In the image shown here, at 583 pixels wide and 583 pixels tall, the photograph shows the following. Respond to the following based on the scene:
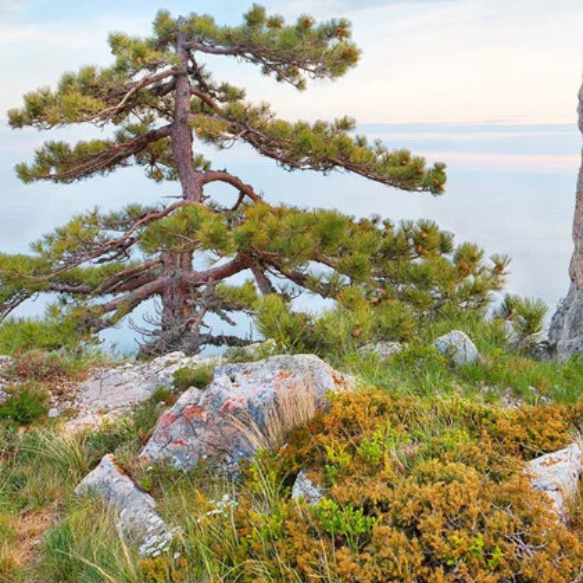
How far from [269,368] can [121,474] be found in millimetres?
1492

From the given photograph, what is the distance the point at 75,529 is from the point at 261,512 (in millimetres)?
1480

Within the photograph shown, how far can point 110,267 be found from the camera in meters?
11.6

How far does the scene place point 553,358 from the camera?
8.35 m

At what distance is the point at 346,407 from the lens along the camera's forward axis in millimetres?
4309

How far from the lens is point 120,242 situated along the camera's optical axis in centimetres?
1170

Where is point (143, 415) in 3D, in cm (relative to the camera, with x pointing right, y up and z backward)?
(-139, -117, -597)

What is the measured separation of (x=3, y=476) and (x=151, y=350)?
14.0ft

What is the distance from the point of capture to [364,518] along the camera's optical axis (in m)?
3.05

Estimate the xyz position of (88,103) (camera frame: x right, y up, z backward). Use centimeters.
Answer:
(-328, 304, -1030)

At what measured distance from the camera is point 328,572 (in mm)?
2743

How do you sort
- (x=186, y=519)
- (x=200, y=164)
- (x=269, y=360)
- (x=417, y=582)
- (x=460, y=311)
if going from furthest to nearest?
(x=200, y=164), (x=460, y=311), (x=269, y=360), (x=186, y=519), (x=417, y=582)

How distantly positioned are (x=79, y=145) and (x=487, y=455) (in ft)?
33.9

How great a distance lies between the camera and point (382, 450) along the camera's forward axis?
149 inches

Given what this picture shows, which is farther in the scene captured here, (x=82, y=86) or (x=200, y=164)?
(x=200, y=164)

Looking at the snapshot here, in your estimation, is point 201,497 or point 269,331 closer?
point 201,497

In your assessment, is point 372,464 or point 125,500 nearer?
point 372,464

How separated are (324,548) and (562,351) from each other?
635 centimetres

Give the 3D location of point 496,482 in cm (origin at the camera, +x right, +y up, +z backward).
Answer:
(116, -109, -349)

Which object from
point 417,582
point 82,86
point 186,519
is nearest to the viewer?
point 417,582

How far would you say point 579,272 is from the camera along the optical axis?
874cm

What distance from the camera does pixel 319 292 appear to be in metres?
9.58

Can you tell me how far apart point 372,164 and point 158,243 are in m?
4.45
